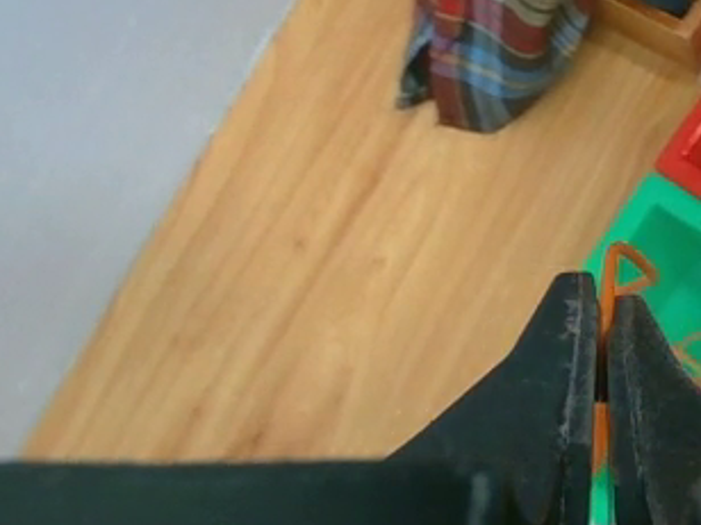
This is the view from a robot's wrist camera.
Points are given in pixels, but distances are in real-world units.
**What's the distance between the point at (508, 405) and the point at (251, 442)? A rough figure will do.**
My estimate is 461mm.

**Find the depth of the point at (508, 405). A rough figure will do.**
I'd estimate 97mm.

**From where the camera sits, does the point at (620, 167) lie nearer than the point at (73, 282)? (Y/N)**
Y.

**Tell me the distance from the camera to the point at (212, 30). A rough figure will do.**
Depth: 582mm.

